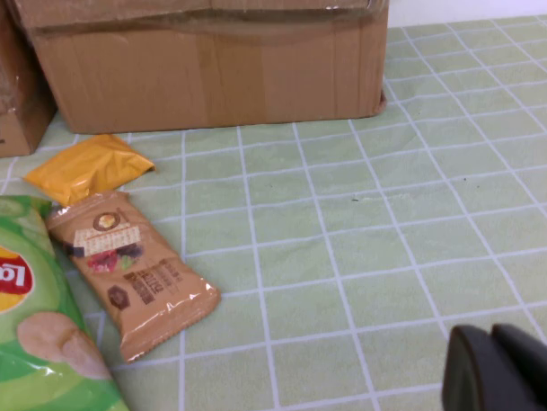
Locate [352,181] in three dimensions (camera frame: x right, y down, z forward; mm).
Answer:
(58, -18, 400)

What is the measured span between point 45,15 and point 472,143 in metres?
0.332

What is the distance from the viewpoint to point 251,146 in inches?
17.39

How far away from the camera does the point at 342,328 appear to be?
0.992 feet

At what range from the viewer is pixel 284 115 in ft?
1.508

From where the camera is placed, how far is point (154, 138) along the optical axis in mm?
459

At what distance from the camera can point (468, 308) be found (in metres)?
0.308

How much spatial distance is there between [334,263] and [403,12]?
1.180 ft

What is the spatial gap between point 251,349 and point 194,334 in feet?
0.114

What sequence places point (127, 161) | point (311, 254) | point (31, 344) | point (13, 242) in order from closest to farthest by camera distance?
point (31, 344) < point (13, 242) < point (311, 254) < point (127, 161)

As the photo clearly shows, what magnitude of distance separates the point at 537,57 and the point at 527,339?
0.492 metres

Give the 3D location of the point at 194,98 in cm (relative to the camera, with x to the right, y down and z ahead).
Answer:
(-6.5, -8.7, 44.8)

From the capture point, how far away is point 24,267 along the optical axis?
285mm

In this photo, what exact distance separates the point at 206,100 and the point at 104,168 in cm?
10.3

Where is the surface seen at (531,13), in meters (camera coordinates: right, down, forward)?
(0.277, -0.206, 0.597)

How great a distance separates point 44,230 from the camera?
33.4cm

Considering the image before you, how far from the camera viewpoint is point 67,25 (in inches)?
16.01

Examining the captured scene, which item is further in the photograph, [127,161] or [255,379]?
[127,161]

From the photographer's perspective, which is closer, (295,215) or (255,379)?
(255,379)

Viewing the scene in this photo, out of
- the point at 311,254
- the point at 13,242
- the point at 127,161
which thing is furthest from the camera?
the point at 127,161

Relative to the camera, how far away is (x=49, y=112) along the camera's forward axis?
487 millimetres

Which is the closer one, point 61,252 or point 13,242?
point 13,242

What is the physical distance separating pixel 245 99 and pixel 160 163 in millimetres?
87
